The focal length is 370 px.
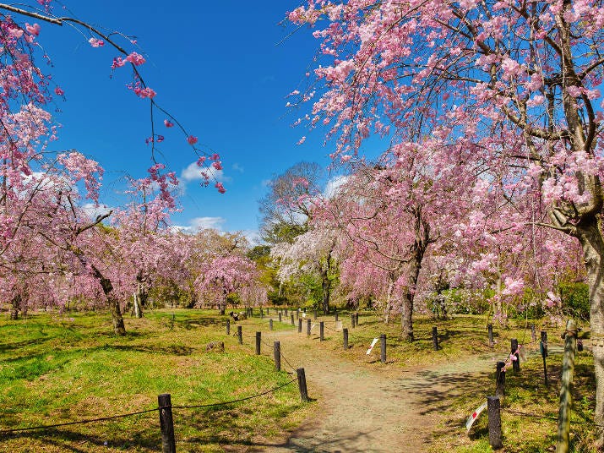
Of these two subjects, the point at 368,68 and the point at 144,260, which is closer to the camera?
the point at 368,68

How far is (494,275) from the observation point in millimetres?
19247

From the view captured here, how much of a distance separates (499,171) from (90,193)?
15260 mm

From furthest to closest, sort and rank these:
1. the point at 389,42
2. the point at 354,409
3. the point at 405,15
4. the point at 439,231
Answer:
the point at 439,231 → the point at 354,409 → the point at 389,42 → the point at 405,15

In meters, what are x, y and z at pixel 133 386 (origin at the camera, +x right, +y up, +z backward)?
(-4.27, -4.07, -9.52)

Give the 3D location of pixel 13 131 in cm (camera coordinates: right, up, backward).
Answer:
(-876, 289, -1142)

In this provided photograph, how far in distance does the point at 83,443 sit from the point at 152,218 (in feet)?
61.7

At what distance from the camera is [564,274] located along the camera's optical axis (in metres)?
12.5

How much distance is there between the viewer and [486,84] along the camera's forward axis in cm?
571

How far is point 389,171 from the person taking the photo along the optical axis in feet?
36.6

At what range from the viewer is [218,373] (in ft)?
35.5

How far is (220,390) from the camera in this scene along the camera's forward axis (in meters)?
9.47

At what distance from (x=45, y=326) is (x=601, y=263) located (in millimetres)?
24480

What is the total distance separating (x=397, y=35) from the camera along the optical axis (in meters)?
6.06

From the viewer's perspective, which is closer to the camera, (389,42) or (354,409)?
(389,42)

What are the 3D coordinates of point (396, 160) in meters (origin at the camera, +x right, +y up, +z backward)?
(2.62, 1.83, -10.29)

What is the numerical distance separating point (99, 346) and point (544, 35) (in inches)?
628

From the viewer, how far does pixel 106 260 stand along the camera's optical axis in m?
23.4

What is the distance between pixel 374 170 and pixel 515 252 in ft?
27.8

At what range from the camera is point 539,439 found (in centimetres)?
580

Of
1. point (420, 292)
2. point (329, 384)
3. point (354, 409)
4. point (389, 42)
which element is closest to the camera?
point (389, 42)

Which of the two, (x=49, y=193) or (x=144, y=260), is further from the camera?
(x=144, y=260)

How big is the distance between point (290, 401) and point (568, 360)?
607 centimetres
